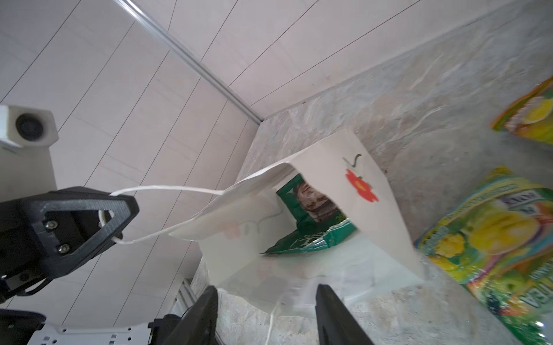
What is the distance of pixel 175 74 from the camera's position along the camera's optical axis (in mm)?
740

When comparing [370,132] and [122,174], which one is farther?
[122,174]

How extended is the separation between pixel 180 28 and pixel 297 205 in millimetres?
689

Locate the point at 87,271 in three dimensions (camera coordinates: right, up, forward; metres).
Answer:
(-0.572, -0.253, 0.617)

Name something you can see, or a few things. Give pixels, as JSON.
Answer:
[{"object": "green crisp bag", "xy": [311, 233]}]

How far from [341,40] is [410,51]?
15.7 centimetres

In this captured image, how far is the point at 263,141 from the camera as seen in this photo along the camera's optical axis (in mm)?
788

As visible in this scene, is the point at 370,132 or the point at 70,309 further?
the point at 70,309

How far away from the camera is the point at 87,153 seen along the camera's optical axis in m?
0.61

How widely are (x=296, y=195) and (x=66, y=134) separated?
2.326 feet

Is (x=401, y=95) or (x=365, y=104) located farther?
(x=365, y=104)

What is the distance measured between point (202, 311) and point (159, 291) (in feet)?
2.72

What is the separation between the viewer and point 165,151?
2.404 feet

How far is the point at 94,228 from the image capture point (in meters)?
0.18

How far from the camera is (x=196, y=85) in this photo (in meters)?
0.78

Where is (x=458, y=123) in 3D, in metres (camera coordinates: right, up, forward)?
(0.295, 0.090, 0.297)

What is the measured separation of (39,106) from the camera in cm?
55.5

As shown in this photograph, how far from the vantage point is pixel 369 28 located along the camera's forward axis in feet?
1.46
